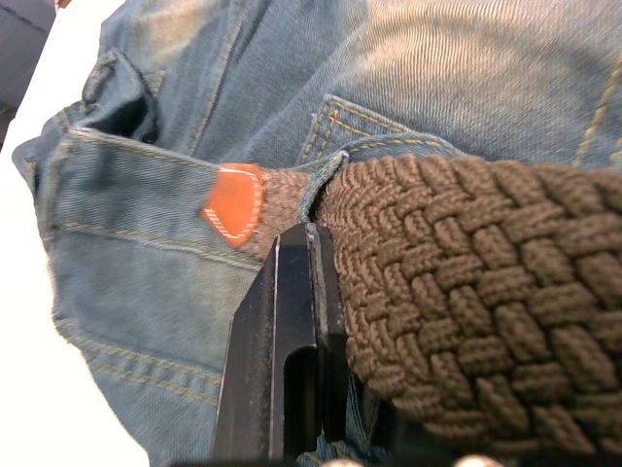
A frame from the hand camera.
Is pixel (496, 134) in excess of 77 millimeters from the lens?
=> Yes.
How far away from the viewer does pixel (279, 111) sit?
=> Roughly 164 millimeters.
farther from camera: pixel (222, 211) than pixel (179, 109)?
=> No.
